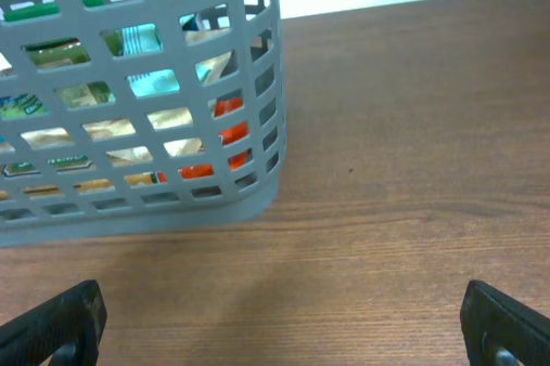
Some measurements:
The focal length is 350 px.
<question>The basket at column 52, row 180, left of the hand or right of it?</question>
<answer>left</answer>
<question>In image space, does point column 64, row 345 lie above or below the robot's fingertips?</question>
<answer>below</answer>
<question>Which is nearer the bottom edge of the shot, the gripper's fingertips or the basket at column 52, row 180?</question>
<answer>the gripper's fingertips</answer>
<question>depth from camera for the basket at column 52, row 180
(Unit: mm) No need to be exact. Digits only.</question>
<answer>226</answer>
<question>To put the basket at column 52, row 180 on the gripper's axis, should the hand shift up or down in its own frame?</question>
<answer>down</answer>
